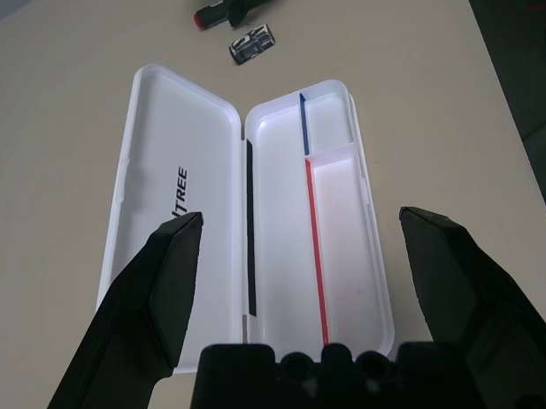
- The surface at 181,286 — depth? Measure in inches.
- 4.1 in
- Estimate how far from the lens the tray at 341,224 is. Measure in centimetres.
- 22.2 cm
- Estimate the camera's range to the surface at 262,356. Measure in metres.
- 0.062 m
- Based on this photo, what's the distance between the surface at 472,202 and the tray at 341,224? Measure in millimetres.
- 76 mm
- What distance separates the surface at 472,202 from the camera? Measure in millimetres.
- 197 mm
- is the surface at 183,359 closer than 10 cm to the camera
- No
